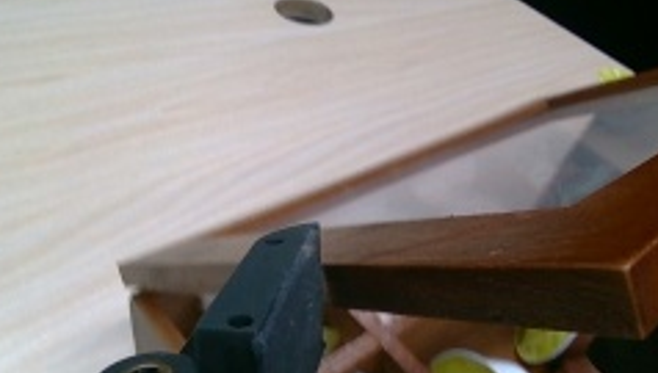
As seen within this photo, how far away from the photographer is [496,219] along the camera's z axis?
104mm

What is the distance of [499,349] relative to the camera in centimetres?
24.9

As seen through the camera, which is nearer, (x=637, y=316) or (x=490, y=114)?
(x=637, y=316)

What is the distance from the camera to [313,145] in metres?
0.389

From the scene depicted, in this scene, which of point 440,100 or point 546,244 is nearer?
point 546,244

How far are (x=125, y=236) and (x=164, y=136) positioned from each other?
83mm

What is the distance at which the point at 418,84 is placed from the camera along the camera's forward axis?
0.470m

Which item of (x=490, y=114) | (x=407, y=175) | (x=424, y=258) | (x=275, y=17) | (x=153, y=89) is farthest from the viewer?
(x=275, y=17)

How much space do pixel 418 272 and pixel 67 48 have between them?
1.298 feet

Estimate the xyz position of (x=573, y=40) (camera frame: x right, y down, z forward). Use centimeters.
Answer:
(24.6, -14.7, 58.9)

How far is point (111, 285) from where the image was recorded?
285mm

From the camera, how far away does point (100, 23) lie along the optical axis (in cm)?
45.9

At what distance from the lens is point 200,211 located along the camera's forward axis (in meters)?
0.330

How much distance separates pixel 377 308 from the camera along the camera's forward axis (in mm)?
103

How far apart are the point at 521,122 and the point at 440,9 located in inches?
11.45

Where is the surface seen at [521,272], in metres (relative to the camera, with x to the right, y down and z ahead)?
(0.025, 0.011, 0.075)

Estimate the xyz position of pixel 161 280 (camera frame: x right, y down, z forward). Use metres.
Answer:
(-0.054, 0.031, 0.205)

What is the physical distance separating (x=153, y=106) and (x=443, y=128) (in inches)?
7.57

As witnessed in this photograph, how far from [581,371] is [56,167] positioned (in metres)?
0.282

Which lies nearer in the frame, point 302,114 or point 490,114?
point 302,114

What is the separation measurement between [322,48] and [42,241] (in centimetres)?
26.3

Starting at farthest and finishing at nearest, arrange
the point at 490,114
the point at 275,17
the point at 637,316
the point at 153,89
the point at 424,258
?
the point at 275,17, the point at 490,114, the point at 153,89, the point at 424,258, the point at 637,316

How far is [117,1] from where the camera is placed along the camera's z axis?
19.22 inches
